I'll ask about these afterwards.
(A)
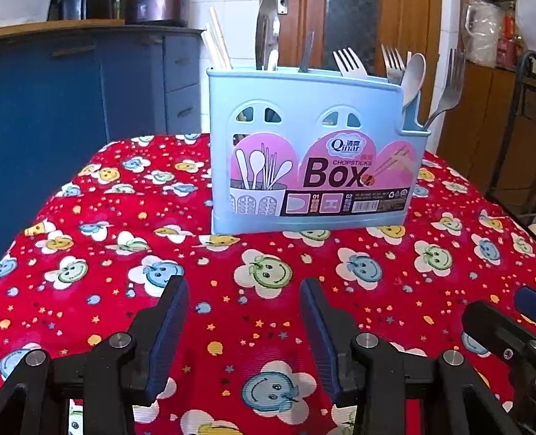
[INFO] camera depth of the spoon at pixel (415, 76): 233 millimetres
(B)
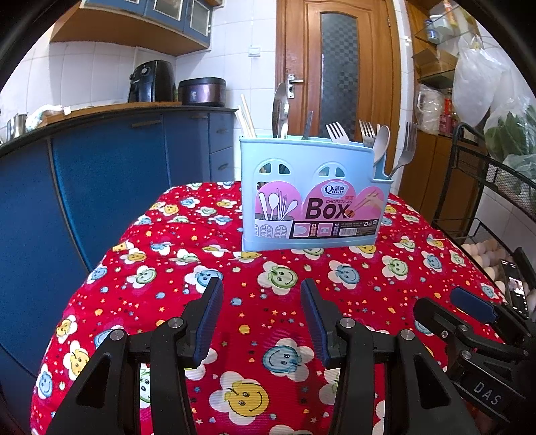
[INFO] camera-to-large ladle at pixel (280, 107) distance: 219 millimetres
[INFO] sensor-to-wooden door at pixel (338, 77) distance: 1018 millimetres
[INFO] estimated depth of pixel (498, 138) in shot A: 740 millimetres
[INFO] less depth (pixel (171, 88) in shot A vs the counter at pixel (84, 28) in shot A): the counter at pixel (84, 28) in shot A
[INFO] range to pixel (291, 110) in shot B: 1204 millimetres
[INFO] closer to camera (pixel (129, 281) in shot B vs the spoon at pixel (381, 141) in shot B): pixel (129, 281) in shot B
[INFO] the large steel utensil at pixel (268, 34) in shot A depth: 214 millimetres
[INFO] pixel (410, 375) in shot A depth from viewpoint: 68 millimetres
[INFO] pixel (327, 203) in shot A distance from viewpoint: 240 millimetres
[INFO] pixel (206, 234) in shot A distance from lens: 264 millimetres
